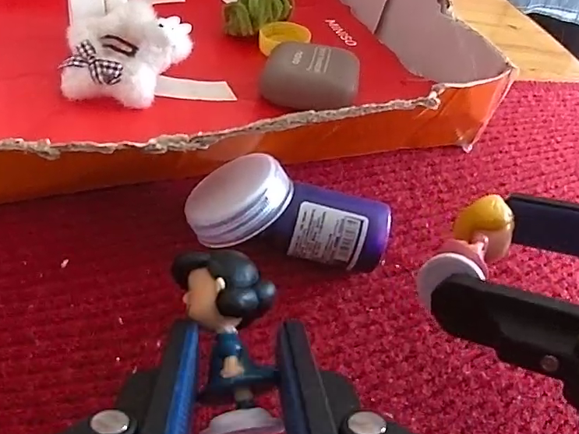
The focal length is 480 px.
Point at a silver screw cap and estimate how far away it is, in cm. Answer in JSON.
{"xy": [239, 202], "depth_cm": 16.4}
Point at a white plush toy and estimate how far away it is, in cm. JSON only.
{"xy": [119, 55], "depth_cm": 21.5}
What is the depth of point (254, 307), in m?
0.12
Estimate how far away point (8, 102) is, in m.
0.21
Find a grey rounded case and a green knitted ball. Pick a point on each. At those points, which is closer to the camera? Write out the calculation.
Grey rounded case: at (308, 73), depth: about 22.4 cm
Green knitted ball: at (258, 10), depth: about 26.3 cm
Compare the depths: 22.4 < 26.3
Answer: grey rounded case
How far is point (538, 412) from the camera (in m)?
0.15
